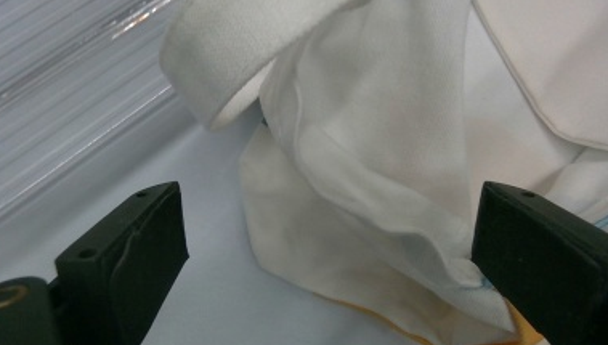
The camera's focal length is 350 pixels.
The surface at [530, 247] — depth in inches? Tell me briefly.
3.0 inches or so.
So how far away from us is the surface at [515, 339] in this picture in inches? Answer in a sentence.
Its depth is about 4.8 inches.
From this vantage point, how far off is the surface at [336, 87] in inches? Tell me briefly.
6.0 inches or so.
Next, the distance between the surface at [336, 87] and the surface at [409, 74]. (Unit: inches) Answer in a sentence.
The distance is about 1.3 inches.
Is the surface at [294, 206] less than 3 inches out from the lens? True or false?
false
